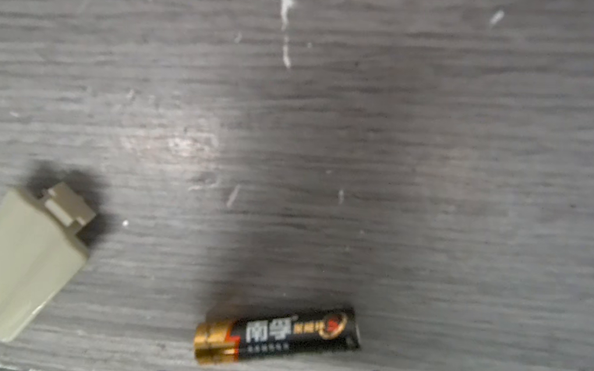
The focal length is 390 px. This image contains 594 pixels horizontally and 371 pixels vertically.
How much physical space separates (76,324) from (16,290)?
0.020 meters

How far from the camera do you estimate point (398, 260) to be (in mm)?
97

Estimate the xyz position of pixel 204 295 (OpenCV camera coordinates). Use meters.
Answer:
(-0.026, 0.028, 0.106)

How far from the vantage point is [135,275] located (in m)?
0.105

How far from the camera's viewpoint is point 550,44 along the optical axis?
7.6cm

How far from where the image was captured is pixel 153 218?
0.319 feet

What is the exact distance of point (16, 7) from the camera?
78mm

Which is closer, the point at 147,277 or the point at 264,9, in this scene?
the point at 264,9

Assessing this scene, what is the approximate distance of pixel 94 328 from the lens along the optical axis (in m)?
0.115

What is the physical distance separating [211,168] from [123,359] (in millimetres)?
70

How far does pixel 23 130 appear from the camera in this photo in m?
0.090

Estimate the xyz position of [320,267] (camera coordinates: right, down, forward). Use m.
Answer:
(0.005, 0.019, 0.100)

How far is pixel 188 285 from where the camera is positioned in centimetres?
10.5

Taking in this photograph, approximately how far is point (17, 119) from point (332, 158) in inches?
2.96

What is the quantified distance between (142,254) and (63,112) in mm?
39

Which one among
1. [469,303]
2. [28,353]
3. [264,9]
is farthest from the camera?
[28,353]

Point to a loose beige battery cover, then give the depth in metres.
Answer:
(20, 262), 0.096 metres
